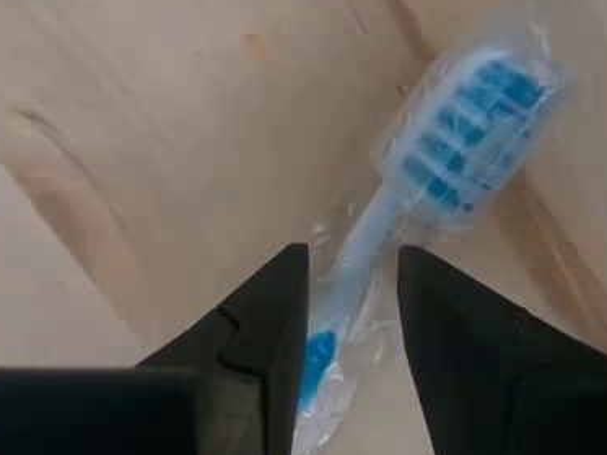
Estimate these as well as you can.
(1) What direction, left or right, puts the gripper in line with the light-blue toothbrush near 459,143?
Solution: Right, that's it.
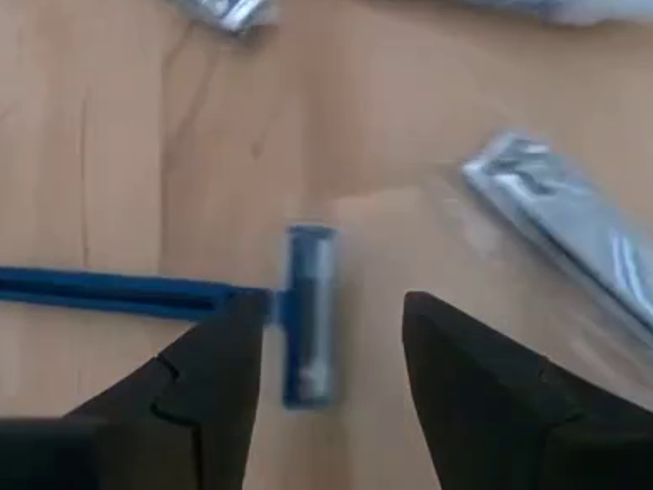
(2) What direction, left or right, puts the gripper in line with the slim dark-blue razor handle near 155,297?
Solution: Left, that's it.
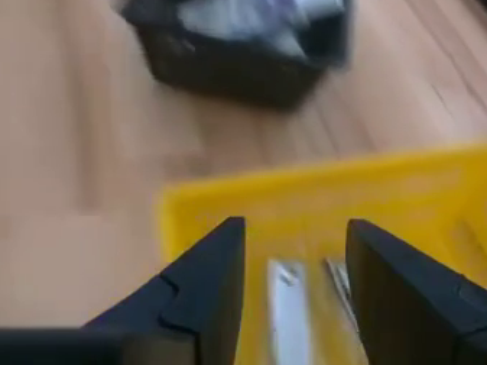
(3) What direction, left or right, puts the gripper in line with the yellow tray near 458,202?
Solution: Right, that's it.
